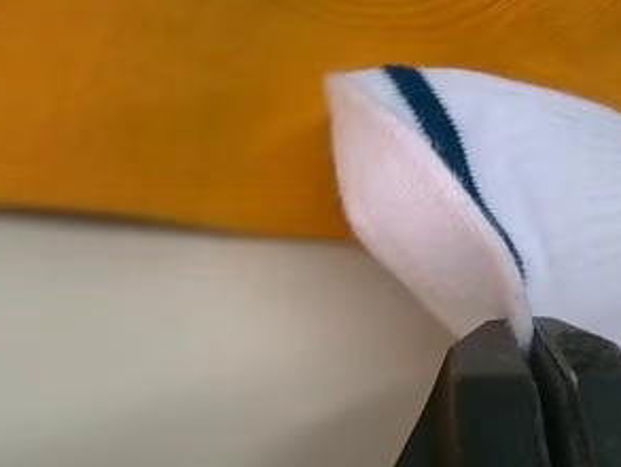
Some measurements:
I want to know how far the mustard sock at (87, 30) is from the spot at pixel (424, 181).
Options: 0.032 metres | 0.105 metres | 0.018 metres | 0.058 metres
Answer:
0.058 metres
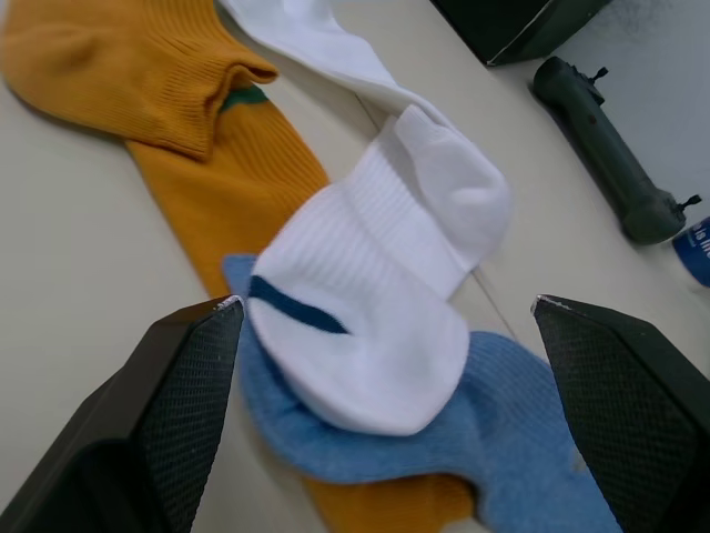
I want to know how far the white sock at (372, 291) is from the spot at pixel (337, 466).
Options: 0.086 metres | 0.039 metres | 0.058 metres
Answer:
0.058 metres
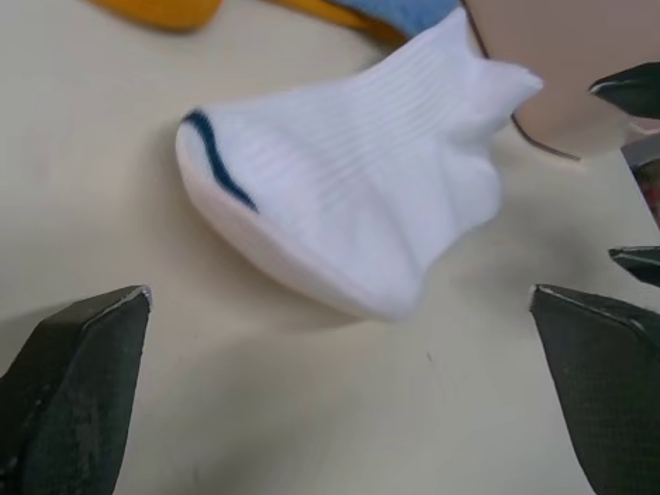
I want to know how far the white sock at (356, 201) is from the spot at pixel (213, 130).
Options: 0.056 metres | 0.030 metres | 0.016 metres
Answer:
0.056 metres
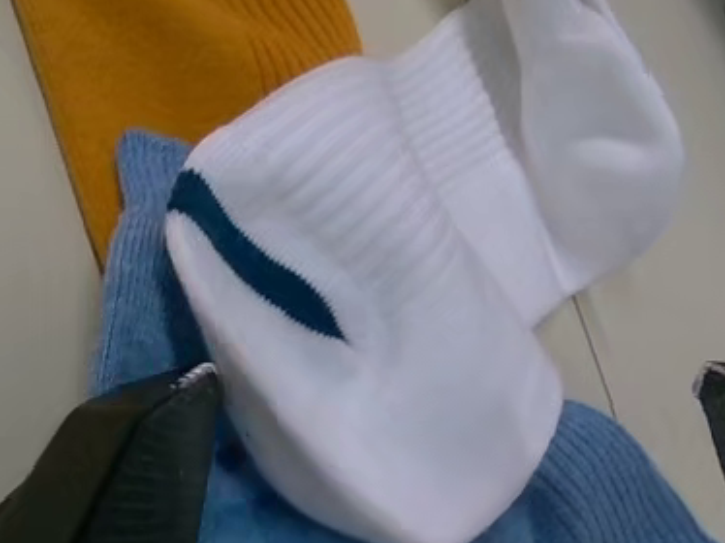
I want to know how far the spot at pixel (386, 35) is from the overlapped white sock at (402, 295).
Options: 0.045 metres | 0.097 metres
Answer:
0.097 metres
